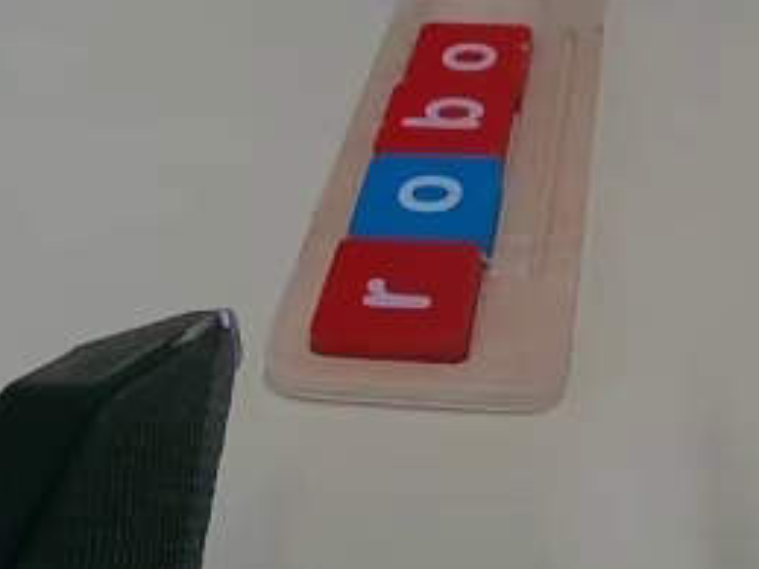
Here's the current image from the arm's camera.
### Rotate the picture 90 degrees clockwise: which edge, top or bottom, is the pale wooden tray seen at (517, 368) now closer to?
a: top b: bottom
b

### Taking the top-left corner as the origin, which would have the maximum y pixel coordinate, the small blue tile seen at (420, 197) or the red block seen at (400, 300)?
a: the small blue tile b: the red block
b

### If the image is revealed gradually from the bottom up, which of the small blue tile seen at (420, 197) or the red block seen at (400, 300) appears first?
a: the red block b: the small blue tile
a

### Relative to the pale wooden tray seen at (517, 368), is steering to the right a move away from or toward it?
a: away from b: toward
b

